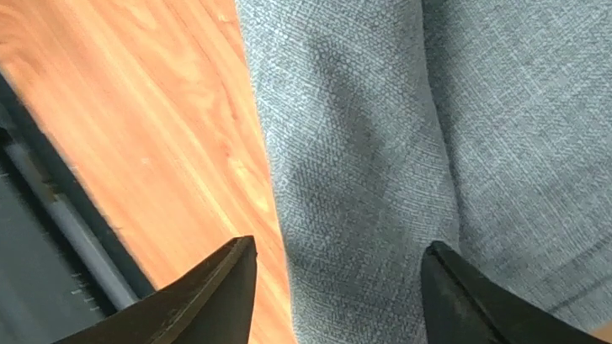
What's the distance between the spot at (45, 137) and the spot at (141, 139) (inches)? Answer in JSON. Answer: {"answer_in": 2.5}
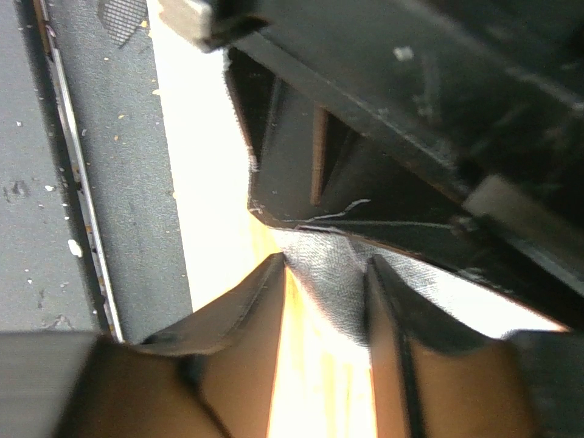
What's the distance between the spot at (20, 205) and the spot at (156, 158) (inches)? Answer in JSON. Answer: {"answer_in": 2.0}
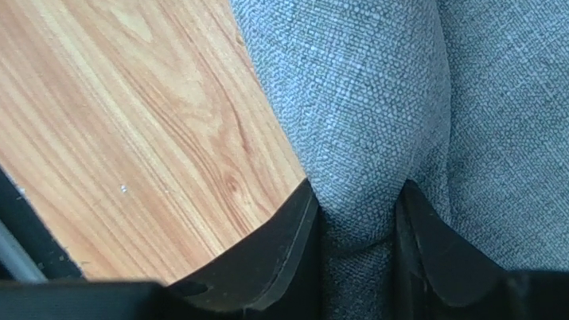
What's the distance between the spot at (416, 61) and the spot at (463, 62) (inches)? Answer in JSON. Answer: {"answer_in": 1.3}
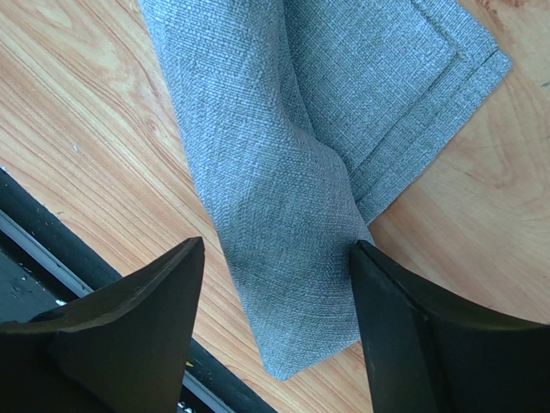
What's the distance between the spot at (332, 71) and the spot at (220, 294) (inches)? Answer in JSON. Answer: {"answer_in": 4.7}
